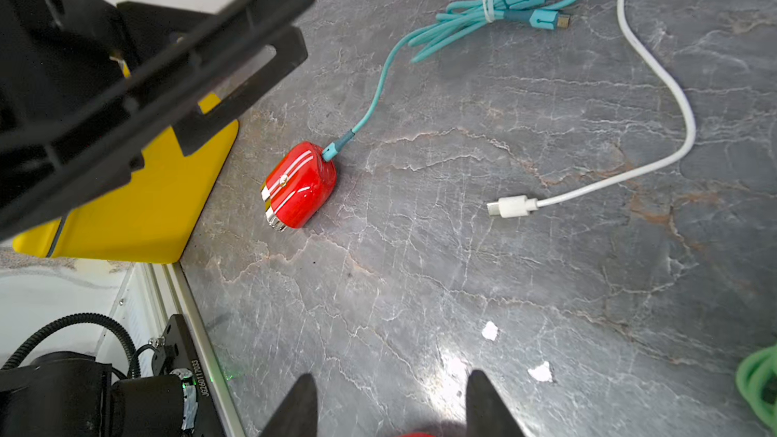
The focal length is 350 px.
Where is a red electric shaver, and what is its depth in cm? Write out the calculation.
Position in the image: (300, 185)
Opposite edges: (269, 222), (323, 158)
Size in the image = sqrt((323 - 269)^2 + (222 - 158)^2) = 84 px
Physical size: about 6.9 cm
Distance = focal length * physical size / size in the image = 350 * 6.9 / 84 = 28.8 cm
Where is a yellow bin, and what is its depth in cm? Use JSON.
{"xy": [137, 212], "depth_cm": 40.2}
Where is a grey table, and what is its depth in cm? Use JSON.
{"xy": [580, 272], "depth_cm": 16.5}
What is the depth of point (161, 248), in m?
0.441
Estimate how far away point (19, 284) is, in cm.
49.4
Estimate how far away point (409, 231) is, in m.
0.234
